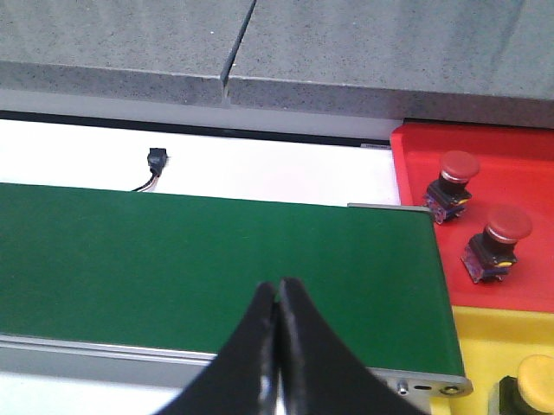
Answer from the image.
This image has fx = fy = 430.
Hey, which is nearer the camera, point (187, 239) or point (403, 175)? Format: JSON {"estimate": "point (187, 239)"}
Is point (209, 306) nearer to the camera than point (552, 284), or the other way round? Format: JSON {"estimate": "point (209, 306)"}
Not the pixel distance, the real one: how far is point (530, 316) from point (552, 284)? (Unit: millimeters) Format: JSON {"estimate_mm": 79}
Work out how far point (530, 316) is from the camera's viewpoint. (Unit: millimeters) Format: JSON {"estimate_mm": 359}
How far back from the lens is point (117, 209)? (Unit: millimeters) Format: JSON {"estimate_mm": 385}
